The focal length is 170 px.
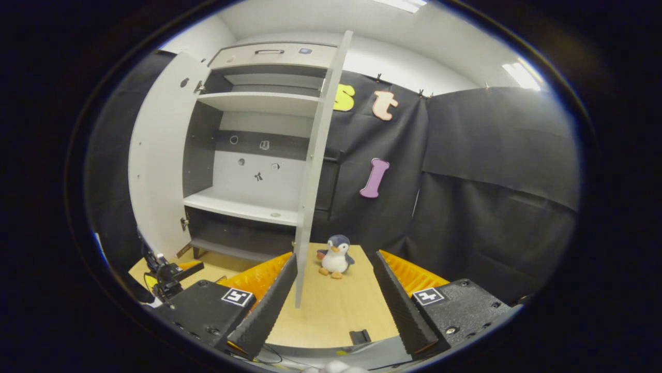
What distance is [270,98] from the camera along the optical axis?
1.382 feet

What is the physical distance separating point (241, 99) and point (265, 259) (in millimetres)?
677

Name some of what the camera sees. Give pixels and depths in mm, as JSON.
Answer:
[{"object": "cabinet", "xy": [248, 155], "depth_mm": 696}]

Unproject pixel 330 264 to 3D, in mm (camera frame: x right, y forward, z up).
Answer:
(-3, 735, -411)

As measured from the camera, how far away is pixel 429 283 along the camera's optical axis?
7.7 centimetres

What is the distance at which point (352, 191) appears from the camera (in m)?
1.076

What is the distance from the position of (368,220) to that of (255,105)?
1.042 m

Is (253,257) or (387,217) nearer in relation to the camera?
(253,257)

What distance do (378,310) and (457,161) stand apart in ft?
3.261

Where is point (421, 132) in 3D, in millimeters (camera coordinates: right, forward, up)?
(653, 1000, 474)

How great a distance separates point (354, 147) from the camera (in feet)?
3.322

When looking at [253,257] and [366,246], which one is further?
[366,246]

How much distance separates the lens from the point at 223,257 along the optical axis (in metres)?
0.649

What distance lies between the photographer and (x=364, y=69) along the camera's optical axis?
0.884m

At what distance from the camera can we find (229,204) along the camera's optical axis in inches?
22.58

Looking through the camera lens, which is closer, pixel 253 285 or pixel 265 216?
pixel 253 285

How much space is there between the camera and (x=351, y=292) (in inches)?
24.02

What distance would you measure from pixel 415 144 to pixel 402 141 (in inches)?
4.10
